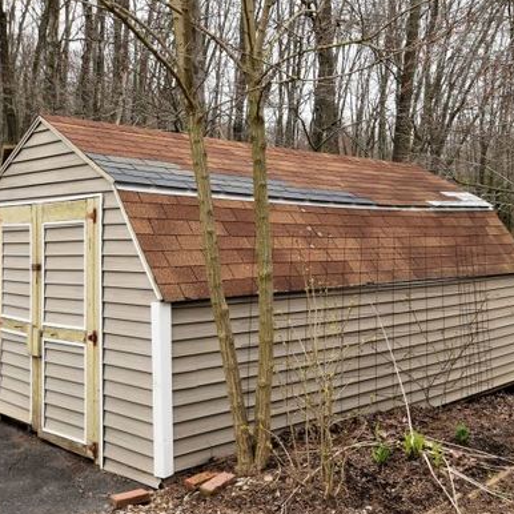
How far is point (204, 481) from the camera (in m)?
4.255
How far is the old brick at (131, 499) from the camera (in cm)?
399.5
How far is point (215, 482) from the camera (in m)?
4.144
